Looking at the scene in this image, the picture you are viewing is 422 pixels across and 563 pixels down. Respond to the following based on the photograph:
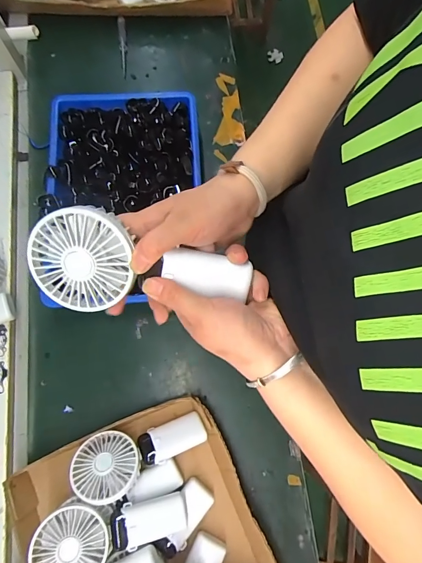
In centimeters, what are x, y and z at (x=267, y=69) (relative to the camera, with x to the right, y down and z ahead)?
(24.8, -92.8, 151.7)

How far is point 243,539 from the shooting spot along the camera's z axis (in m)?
0.49

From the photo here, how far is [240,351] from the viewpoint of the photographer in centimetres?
26.3

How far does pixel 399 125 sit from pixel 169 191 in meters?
0.41

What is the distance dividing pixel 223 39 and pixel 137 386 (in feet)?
2.27

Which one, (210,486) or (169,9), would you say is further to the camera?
(169,9)

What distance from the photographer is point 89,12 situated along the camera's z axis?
671mm

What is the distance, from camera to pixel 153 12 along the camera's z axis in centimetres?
68.3

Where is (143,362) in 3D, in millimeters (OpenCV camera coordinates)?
(-108, 129, 551)

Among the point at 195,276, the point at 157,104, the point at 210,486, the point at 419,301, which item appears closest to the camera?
the point at 419,301

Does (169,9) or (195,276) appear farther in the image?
(169,9)

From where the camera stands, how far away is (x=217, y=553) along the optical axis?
1.519ft

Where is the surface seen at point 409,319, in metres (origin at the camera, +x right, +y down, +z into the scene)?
(0.098, 0.019, 0.172)

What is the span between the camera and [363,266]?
0.19m

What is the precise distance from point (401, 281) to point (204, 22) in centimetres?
75.7

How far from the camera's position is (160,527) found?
439 millimetres

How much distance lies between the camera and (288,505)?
1.686 feet

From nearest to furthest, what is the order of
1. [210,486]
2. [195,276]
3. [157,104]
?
[195,276] → [210,486] → [157,104]

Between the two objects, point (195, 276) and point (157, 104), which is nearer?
point (195, 276)

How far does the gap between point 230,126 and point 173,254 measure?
457mm

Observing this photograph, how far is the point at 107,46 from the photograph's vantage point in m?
0.68

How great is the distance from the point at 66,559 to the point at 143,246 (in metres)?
0.39

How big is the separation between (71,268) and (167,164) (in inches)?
13.27
